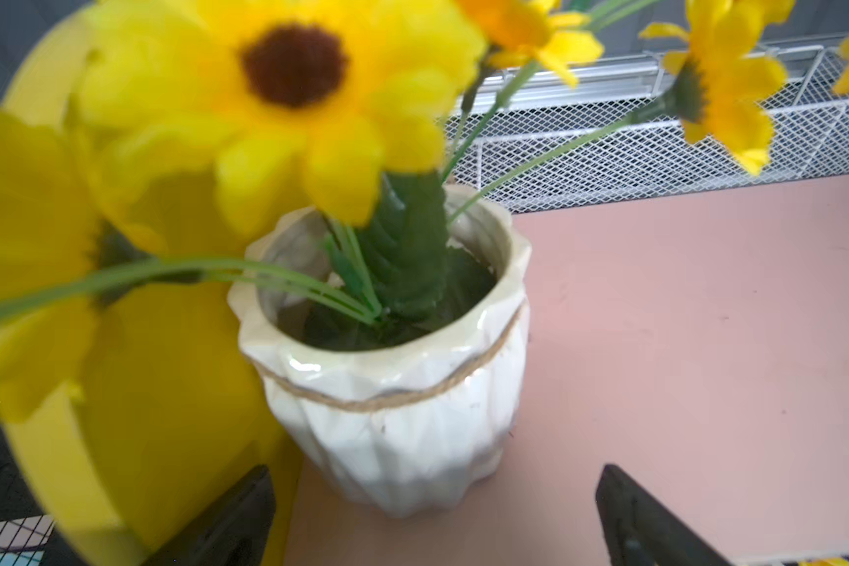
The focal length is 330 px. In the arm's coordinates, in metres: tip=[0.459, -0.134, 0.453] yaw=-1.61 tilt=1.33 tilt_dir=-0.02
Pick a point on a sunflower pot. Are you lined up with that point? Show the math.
Sunflower pot: at (400, 432)
Spot straight below the gripper: (433, 480)
Error right in the picture ≈ -0.007 m
Error up in the picture ≈ 0.002 m
Picture right, in the arm's axes = (cos(yaw), sin(yaw)) = (cos(-1.61), sin(-1.61)) = (-0.039, -0.999)
Picture up, in the arm's axes = (-sin(yaw), cos(yaw)) = (0.999, -0.039)
Move = error right × picture right + error up × picture up = -0.007 × (-0.039, -0.999) + 0.002 × (0.999, -0.039) = (0.002, 0.007) m
Target = tip + move = (0.459, -0.134) + (0.002, 0.007) = (0.461, -0.127) m
Distance to move = √(0.002² + 0.007²) = 0.007 m
Lined up (within 0.02 m)? 0.007 < 0.02, so yes
